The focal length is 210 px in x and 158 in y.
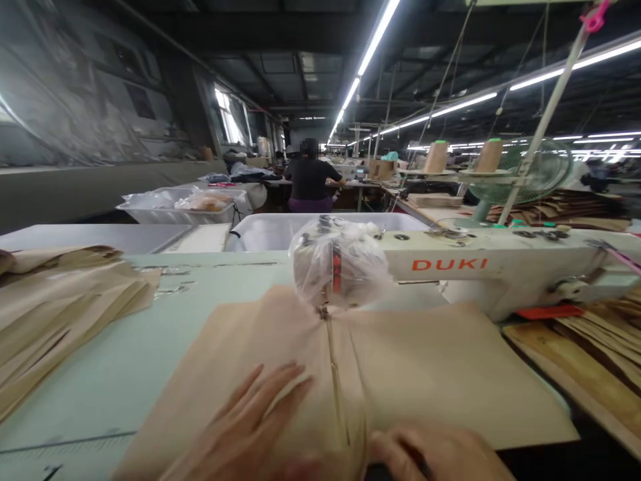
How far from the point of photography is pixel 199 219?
1492 mm

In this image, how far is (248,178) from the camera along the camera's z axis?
218.0cm

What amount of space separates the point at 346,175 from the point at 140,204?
1.72 m

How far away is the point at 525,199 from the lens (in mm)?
721

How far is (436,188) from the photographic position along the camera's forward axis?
1460 millimetres

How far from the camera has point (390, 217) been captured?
50.09 inches

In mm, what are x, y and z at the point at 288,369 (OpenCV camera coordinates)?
(-36, 199, 248)

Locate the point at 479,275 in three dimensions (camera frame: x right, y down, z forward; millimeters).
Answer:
(229, 68, 272)

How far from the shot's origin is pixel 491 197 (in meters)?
0.83

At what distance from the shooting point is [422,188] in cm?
146.1

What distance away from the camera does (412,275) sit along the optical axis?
0.27 m

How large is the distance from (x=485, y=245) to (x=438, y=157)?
433 mm

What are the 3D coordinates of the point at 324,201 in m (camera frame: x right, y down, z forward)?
(0.048, -0.485, 1.926)

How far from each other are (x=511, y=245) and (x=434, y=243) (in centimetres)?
11.2

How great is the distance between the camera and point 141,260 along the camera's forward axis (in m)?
0.65

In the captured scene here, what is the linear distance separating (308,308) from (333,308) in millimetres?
49

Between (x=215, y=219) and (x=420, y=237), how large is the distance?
1418 mm

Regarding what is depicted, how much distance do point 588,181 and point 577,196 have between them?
6.488 ft
